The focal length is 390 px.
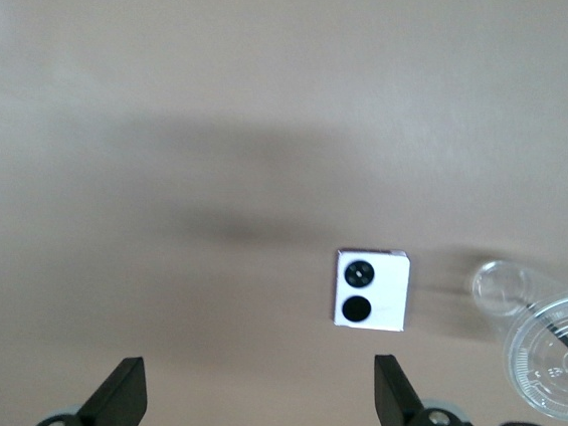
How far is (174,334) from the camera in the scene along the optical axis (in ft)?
1.538

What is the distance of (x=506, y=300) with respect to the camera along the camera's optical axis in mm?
404

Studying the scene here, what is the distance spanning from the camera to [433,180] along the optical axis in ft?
1.304

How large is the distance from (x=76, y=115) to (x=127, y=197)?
0.106 m

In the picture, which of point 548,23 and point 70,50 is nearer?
point 548,23

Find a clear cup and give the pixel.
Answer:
[501,284]

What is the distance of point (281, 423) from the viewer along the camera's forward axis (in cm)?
47.2

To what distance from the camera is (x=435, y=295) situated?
1.377 ft

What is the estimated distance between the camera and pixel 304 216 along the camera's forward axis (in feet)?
1.385

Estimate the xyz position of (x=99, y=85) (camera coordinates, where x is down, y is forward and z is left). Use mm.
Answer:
(-139, 426, 202)

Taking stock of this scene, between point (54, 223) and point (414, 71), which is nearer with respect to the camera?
point (414, 71)

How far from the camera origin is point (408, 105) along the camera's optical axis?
15.25 inches

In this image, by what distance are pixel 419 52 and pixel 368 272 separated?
22.7 cm

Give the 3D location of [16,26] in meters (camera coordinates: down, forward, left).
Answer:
(-0.203, 0.426, 0.292)

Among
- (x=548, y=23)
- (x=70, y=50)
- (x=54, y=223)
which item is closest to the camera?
(x=548, y=23)

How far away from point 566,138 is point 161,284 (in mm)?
456

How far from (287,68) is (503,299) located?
330mm

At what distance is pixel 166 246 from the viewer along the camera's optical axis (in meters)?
0.449

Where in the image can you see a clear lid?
[560, 356]
